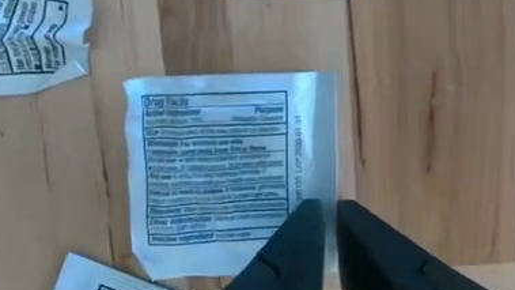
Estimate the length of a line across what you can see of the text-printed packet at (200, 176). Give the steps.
True size ≈ 4.7 cm
Edges: (128, 179), (334, 172)
Size in the image = sqrt((334 - 128)^2 + (179 - 172)^2) = 206 px
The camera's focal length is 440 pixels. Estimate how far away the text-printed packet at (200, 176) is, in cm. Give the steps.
Distance = focal length * true size / size in the image = 440 * 4.7 / 206 = 10.0 cm
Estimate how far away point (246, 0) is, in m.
0.095
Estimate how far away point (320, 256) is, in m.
0.076
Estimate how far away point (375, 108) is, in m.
0.099
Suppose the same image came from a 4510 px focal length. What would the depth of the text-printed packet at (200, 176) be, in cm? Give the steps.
Distance = focal length * true size / size in the image = 4510 * 4.7 / 206 = 102.9 cm
